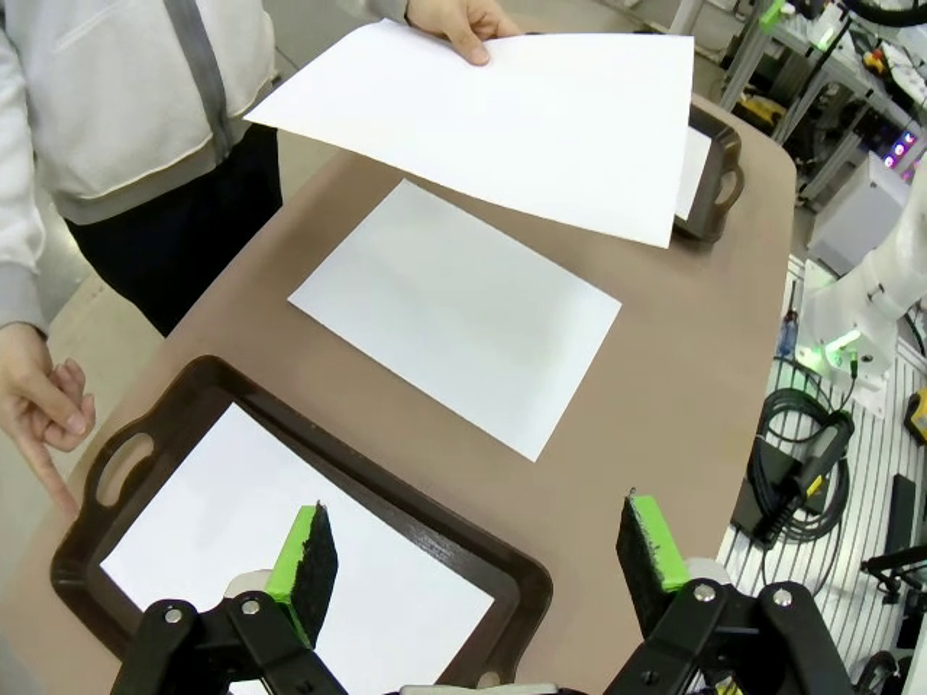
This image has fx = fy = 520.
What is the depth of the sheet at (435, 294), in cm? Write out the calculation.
Real size ≈ 29.3 cm
Opposite edges: (346, 238), (578, 383)
Size in the image = √((578 - 346)² + (383 - 238)²) = 274 px
Distance = focal length · real size / size in the image = 520 · 29.3 / 274 = 55.6 cm
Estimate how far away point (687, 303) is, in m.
0.583
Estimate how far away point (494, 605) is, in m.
0.415
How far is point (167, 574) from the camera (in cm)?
38.3
